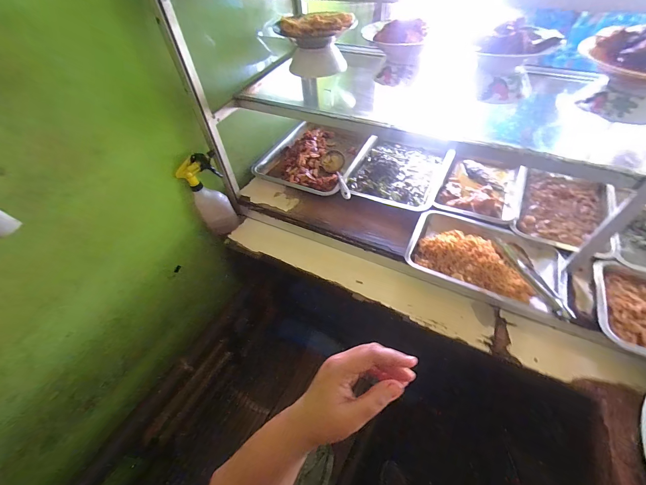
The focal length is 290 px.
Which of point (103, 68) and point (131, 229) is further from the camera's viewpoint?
point (131, 229)

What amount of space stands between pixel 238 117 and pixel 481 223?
738mm

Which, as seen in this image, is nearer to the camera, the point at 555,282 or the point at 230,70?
the point at 555,282

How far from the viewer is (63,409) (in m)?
0.66

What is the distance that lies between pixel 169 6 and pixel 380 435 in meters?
0.87

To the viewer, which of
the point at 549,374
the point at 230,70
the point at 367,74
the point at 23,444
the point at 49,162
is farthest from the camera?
the point at 367,74

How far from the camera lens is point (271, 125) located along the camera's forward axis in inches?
38.88

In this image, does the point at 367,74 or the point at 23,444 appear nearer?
the point at 23,444

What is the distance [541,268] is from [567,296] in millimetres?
77

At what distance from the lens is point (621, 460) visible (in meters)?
0.46

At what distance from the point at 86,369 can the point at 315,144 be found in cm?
85.3

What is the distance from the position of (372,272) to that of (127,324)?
62.0 centimetres

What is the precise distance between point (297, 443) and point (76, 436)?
733 mm

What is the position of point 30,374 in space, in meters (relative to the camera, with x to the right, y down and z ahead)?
(-0.577, 0.260, 0.581)

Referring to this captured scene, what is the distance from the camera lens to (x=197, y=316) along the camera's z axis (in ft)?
2.86

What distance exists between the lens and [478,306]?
0.65m

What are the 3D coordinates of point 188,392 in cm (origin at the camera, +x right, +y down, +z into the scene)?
(-39.0, 43.4, 85.5)

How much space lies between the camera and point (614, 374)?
1.735ft

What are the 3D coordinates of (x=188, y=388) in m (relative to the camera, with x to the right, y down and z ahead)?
(-0.391, 0.424, 0.858)

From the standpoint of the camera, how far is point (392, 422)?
0.57 m

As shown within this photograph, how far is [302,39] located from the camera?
71.4 centimetres

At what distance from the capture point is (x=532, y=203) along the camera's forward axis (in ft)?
2.46

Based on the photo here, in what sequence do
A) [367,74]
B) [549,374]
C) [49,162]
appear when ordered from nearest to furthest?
[49,162]
[549,374]
[367,74]
